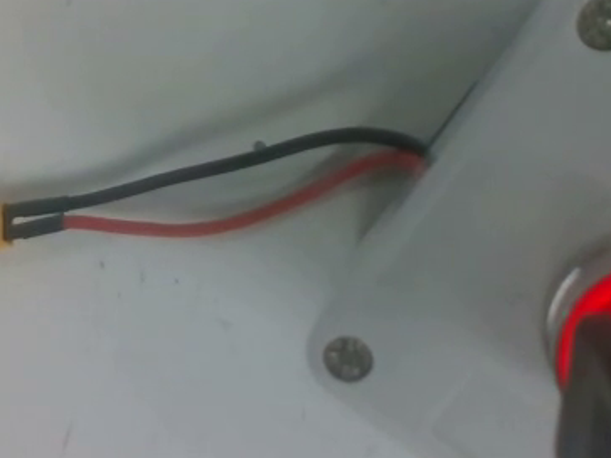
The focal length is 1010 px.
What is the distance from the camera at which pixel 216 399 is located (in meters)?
0.223

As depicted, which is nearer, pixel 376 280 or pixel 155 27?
pixel 376 280

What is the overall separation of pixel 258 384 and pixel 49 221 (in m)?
0.057

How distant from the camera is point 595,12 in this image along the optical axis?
12.9cm

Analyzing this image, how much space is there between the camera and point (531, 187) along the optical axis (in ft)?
0.443

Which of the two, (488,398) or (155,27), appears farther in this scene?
(155,27)

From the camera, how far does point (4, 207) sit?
21.7 cm

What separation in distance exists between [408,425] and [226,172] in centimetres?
8.0

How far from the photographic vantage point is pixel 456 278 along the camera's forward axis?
0.457ft

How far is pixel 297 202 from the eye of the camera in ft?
0.688

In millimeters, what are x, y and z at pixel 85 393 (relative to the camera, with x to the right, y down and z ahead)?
(-50, 37, 228)

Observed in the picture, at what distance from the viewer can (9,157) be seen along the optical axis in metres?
0.218

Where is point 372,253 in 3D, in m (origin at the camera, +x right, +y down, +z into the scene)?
(0.009, 0.003, 0.141)

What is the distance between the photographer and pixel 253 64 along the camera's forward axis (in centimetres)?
20.5

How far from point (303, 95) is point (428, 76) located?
0.025m

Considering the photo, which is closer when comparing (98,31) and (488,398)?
(488,398)

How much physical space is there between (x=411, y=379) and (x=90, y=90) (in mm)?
103

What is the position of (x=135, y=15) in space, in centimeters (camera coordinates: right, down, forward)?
(-3.5, -4.4, 20.6)

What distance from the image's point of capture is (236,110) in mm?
207

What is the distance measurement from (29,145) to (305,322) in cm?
7.1

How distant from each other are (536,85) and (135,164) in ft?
0.343
